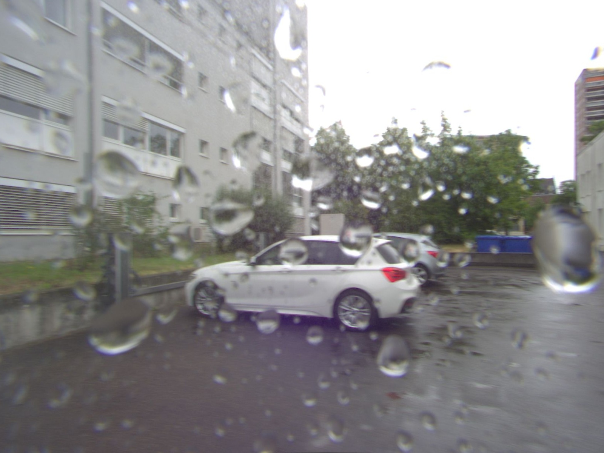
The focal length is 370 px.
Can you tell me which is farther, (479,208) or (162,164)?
(479,208)

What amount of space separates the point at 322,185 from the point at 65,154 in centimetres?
2913

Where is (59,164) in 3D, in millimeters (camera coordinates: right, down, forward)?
(-7130, -1770, 11456)

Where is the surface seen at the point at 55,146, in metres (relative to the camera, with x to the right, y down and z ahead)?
(-7.28, -2.28, 11.54)

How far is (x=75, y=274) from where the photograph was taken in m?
7.14

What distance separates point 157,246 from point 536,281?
11927 mm

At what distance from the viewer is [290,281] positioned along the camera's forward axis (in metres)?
6.00

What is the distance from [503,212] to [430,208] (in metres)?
5.02

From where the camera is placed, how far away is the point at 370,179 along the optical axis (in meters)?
42.4

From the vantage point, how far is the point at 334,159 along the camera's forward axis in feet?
134

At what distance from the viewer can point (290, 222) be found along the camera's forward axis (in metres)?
14.4

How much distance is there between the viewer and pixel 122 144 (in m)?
13.8

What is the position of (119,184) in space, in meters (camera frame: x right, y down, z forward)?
(-6.35, -1.43, 13.47)

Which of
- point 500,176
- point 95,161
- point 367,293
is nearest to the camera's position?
point 367,293

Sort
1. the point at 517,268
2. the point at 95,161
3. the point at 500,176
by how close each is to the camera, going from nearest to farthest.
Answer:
the point at 95,161 → the point at 517,268 → the point at 500,176

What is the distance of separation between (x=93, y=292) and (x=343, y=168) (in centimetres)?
3544

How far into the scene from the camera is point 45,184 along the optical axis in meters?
11.1

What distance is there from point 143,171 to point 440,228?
1733 centimetres

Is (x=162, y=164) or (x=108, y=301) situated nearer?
(x=108, y=301)

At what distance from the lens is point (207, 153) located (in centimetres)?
1847

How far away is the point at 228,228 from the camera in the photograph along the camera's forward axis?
1302 centimetres

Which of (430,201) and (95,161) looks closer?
(95,161)

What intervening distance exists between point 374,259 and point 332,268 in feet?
2.16
